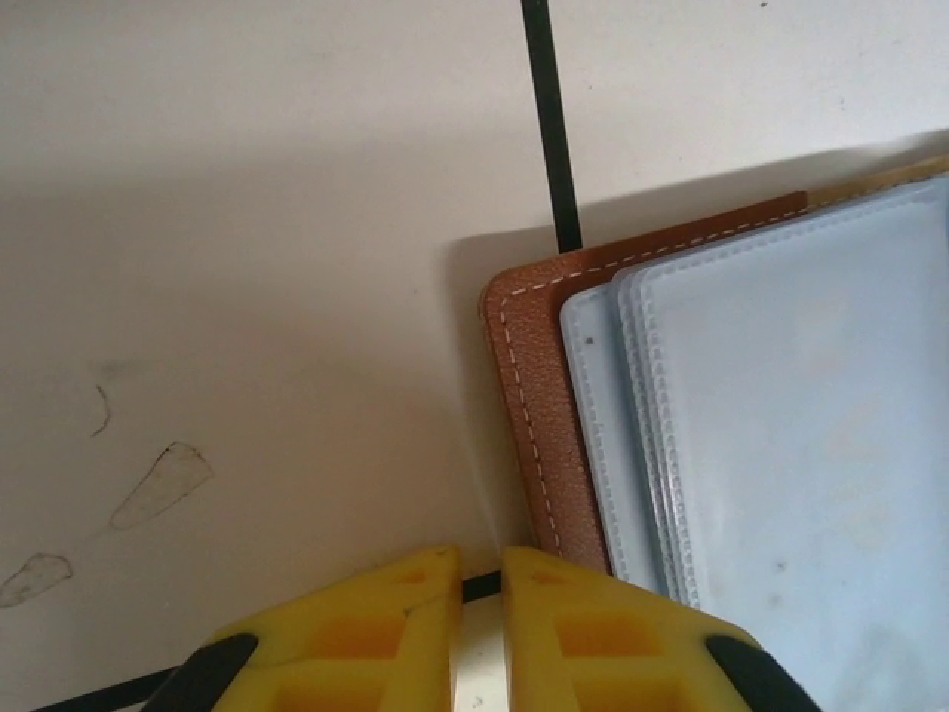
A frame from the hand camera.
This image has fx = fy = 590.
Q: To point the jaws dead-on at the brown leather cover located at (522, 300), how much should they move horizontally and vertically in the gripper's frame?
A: right by 0.6 centimeters and up by 4.3 centimeters
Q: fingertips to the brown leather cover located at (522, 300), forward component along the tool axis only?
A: 0.8 centimeters
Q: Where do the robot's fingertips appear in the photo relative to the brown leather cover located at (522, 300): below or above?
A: below
